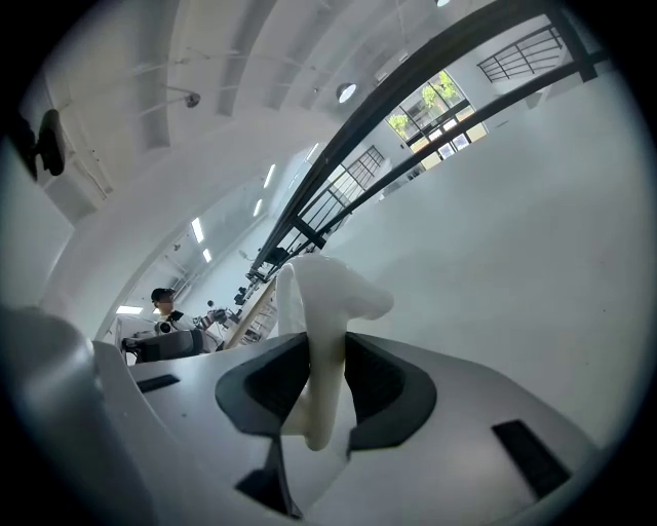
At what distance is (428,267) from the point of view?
0.18 metres

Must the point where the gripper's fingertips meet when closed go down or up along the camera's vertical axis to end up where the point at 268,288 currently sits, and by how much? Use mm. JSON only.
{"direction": "down", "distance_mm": 224}

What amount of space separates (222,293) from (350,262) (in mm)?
6569

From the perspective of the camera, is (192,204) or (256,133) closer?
(192,204)

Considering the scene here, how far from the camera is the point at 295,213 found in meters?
0.86

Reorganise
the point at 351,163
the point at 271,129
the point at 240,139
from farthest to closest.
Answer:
1. the point at 351,163
2. the point at 271,129
3. the point at 240,139

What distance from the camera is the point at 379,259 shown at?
0.28m

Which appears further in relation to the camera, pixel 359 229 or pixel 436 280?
pixel 359 229

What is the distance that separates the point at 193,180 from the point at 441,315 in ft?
10.56

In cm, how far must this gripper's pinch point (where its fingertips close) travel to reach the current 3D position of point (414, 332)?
9.9

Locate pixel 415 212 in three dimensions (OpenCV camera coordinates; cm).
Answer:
(17.1, -9.7, 27.9)

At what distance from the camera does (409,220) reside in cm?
27.9

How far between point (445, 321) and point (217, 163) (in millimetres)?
3436

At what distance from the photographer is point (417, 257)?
0.666 feet

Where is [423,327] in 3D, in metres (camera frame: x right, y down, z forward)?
(0.093, 0.066, 0.133)

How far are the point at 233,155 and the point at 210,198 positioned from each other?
1.06m

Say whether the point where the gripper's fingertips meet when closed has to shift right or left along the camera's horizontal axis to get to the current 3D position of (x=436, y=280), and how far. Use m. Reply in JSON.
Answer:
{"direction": "right", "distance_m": 0.129}

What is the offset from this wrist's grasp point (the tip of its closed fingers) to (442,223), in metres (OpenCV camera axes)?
(0.179, -0.109, 0.094)

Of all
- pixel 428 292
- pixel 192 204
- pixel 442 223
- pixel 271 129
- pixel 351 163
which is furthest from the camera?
pixel 351 163

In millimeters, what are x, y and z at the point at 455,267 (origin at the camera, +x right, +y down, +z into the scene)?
(139, 8, 144)

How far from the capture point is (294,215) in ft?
2.88

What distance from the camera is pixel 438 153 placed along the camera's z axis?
4681mm

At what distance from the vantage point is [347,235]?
50.7 cm

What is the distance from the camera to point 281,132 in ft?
10.35

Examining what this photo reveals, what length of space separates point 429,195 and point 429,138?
24.487 ft

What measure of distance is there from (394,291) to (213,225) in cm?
622.5

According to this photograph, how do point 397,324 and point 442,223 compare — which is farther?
point 442,223
